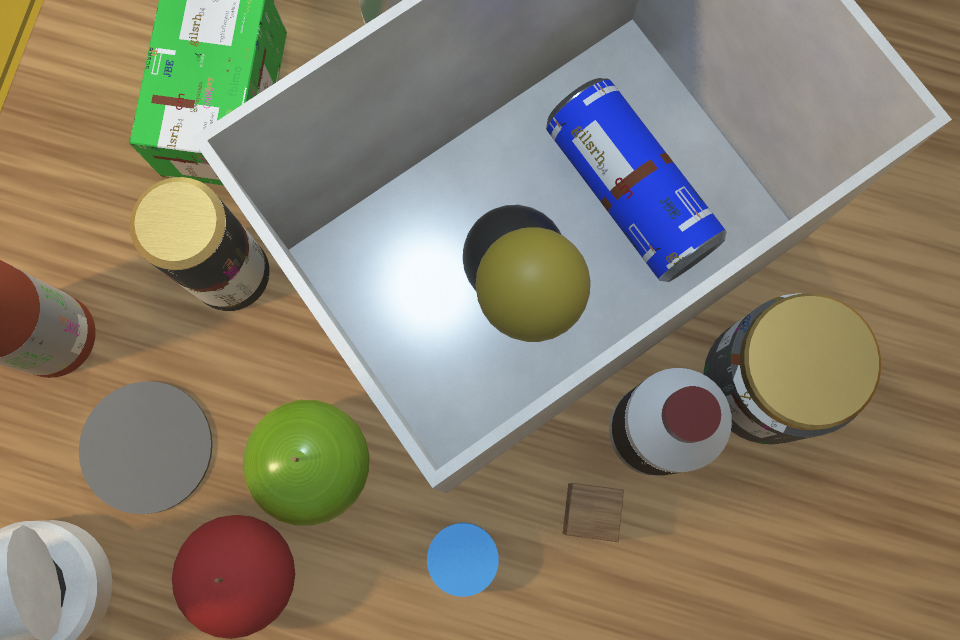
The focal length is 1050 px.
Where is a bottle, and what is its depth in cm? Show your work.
Position in the image: (671, 423)
Edges: (659, 372), (679, 472)
Size in pixels = sqrt((679 - 659)^2 + (472 - 372)^2) = 102 px
True size: about 5.8 cm
Distance from the camera = focal length * true size / size in pixels = 1050 * 5.8 / 102 = 59.7 cm
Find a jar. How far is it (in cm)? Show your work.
Position in the image: (795, 368)
Edges: (765, 303), (826, 433)
Size in pixels = sqrt((826 - 765)^2 + (433 - 303)^2) = 144 px
True size: about 8.1 cm
Distance from the camera = focal length * true size / size in pixels = 1050 * 8.1 / 144 = 59.1 cm
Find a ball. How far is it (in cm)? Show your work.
Position in the image: (533, 284)
Edges: (476, 284), (589, 284)
Size in pixels = 589 - 476 = 113 px
True size: about 6.4 cm
Distance from the camera = focal length * true size / size in pixels = 1050 * 6.4 / 113 = 59.5 cm
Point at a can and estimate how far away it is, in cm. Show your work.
Position in the image: (199, 243)
Edges: (174, 280), (228, 209)
Size in pixels = sqrt((228 - 174)^2 + (280 - 209)^2) = 89 px
True size: about 5.1 cm
Distance from the camera = focal length * true size / size in pixels = 1050 * 5.1 / 89 = 60.2 cm
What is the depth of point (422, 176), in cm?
72.1
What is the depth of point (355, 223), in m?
0.715
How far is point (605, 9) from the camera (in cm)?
68.7
